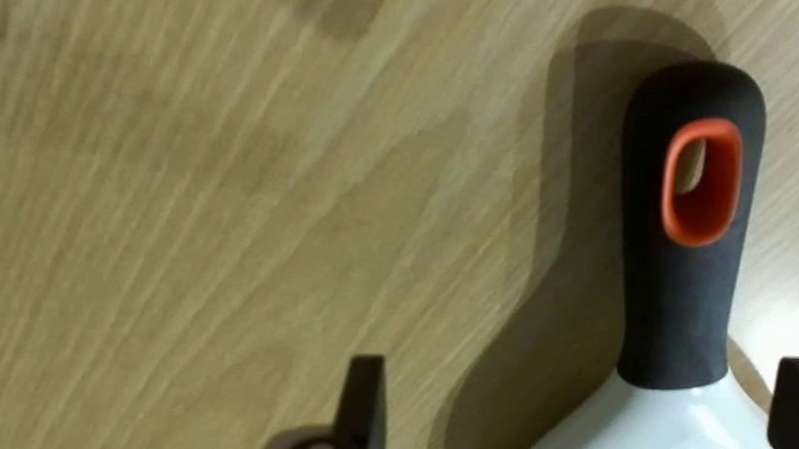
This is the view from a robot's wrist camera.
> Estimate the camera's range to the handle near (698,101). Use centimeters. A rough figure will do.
Roughly 18 centimeters from the viewpoint.
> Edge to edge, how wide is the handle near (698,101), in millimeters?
33 millimeters, roughly.
